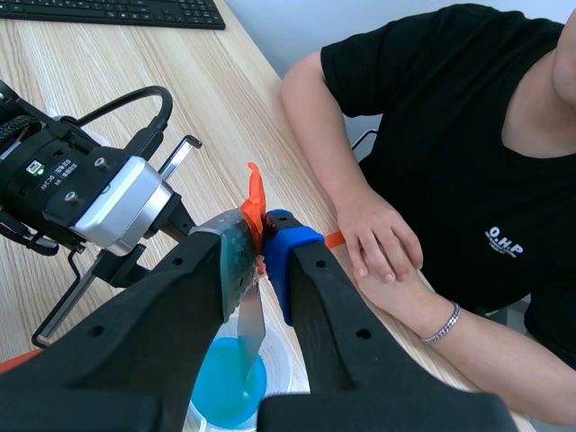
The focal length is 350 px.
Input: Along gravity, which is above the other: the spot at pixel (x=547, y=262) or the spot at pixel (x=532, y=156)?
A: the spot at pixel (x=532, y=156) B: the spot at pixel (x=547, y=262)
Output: A
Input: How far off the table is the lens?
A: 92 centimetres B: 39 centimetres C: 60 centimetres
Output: B
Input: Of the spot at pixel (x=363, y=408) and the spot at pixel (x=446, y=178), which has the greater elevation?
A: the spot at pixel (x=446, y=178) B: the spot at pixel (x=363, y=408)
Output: B
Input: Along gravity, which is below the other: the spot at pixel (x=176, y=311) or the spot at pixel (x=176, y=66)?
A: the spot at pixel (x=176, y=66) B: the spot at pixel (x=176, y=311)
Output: A
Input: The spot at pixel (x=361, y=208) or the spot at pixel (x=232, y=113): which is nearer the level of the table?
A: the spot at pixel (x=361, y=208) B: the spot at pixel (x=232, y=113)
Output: B
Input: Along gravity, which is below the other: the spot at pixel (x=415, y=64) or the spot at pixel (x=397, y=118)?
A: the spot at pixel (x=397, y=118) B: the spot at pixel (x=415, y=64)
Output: A
